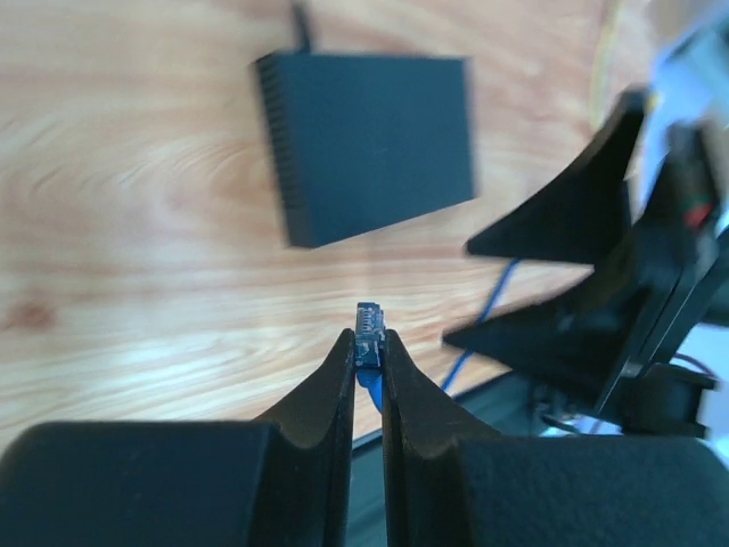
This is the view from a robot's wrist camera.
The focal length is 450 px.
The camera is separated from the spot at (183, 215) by 21 cm.
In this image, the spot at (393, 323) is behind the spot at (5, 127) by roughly 16 cm.
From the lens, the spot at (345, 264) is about 29 cm away.
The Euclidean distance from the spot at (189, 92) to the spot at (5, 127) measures 7 cm.
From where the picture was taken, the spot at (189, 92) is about 21 cm away.
